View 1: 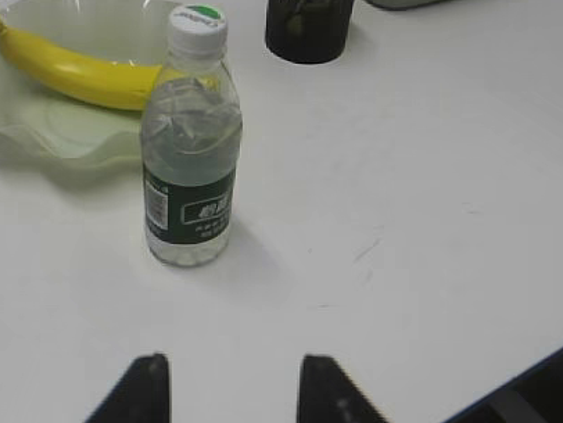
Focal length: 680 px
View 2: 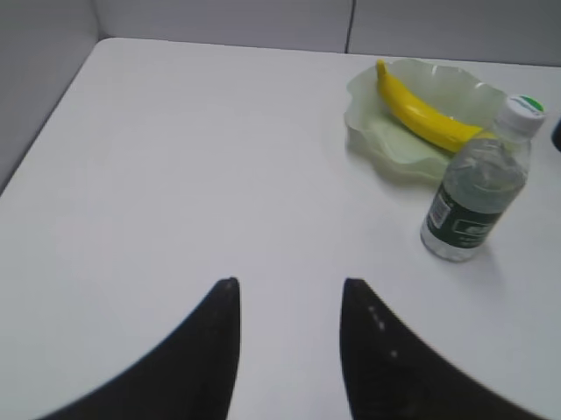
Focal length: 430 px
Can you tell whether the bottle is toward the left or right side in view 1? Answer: left
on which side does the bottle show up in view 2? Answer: right
